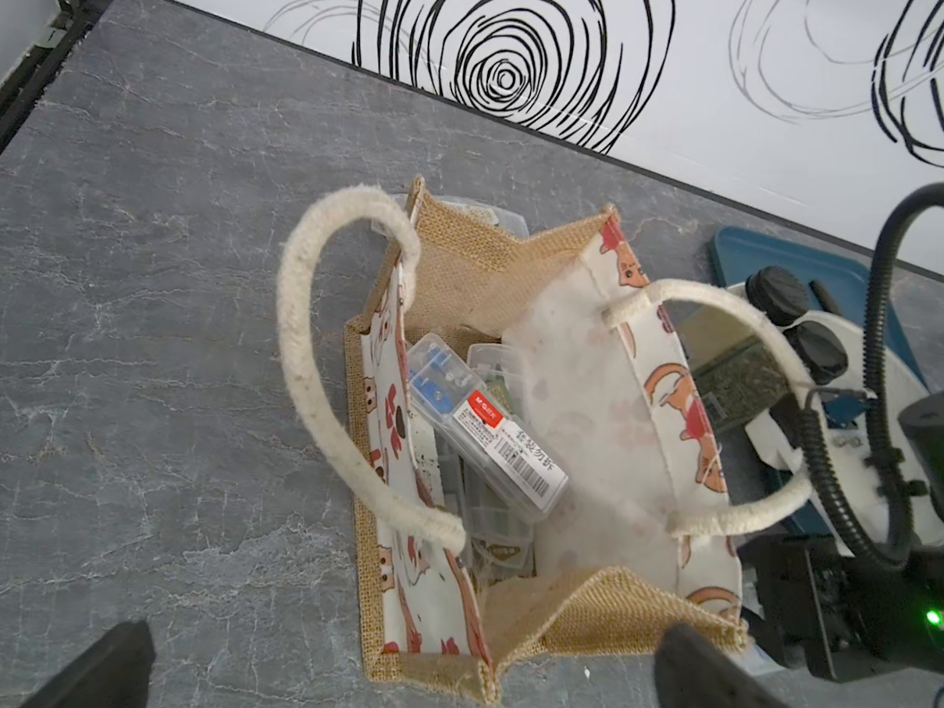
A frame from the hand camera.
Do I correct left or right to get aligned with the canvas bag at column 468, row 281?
Right

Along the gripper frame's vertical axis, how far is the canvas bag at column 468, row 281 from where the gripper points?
22 mm down

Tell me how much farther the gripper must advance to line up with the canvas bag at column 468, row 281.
231 mm

